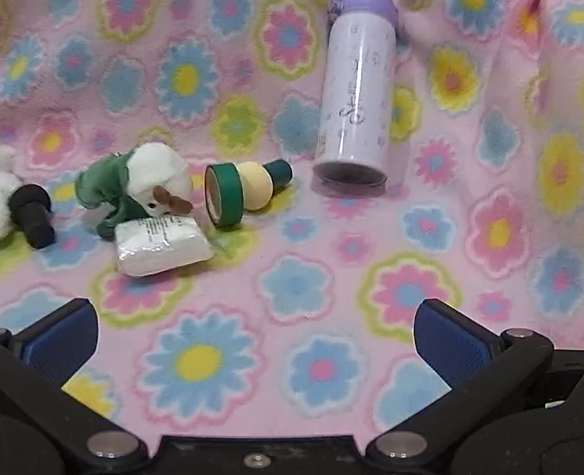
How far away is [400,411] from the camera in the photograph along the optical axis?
0.799 feet

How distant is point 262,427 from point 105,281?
6.04 inches

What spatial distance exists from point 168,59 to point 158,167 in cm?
15.1

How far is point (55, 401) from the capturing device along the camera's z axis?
64mm

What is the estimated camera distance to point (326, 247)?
355mm

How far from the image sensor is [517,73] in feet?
1.12

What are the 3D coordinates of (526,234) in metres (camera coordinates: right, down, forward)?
(0.159, 0.001, 0.308)

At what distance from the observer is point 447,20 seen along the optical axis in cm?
39.0

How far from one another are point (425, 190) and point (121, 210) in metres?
0.24

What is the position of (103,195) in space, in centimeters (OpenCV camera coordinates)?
(-13.6, -2.9, 33.8)

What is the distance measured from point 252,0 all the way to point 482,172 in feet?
0.83

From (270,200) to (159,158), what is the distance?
10.2 cm

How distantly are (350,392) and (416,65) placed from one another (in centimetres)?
31.1

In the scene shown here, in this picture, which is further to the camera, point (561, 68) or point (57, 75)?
point (57, 75)

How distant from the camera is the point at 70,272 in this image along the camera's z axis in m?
0.33

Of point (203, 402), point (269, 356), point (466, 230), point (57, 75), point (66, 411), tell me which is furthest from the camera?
point (57, 75)

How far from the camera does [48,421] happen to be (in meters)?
0.06

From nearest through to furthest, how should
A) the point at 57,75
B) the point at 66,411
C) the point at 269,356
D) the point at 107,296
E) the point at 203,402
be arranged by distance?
the point at 66,411 < the point at 203,402 < the point at 269,356 < the point at 107,296 < the point at 57,75

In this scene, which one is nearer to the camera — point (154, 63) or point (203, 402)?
point (203, 402)

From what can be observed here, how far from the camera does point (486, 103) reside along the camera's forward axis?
14.95 inches

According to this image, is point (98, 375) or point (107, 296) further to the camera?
point (107, 296)

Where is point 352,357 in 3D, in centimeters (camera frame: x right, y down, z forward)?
(3.5, 6.8, 27.3)

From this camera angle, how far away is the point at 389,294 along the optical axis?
31.2 cm
